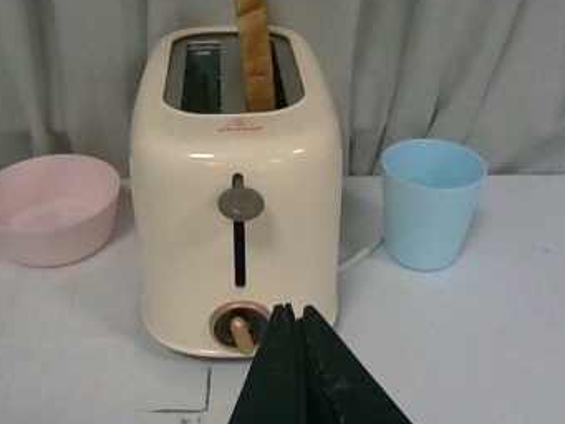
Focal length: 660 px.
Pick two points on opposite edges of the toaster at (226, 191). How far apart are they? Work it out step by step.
Actual size ≈ 12.2 cm
Endpoints: (133, 191), (340, 191)
Size in pixels = 340 − 133 = 207 px
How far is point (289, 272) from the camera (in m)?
0.393
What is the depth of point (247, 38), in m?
0.413
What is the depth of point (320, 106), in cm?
40.3
